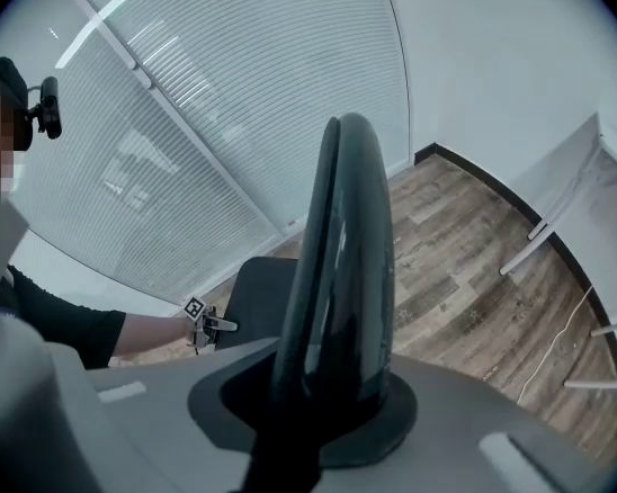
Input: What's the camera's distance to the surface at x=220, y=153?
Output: 68.2 centimetres.
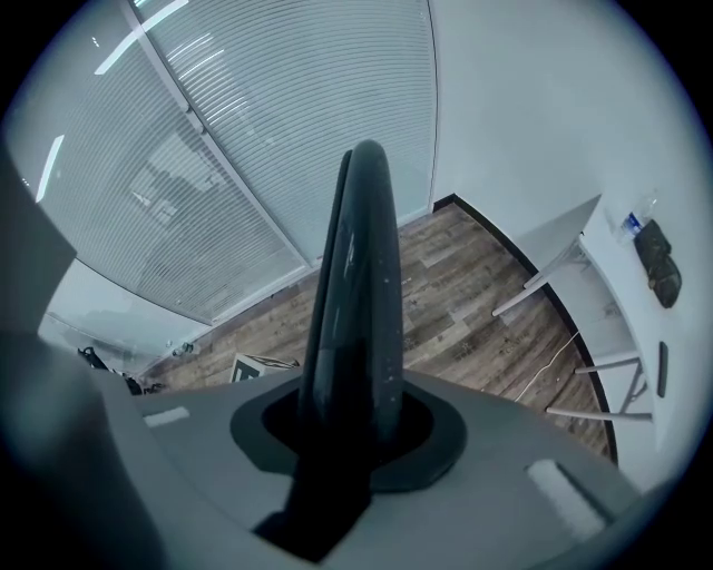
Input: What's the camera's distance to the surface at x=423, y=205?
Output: 130.9 centimetres.
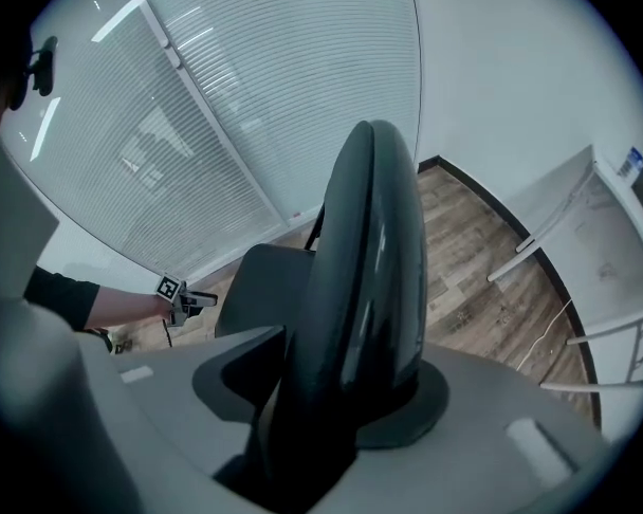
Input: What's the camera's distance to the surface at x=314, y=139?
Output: 72.2 centimetres.
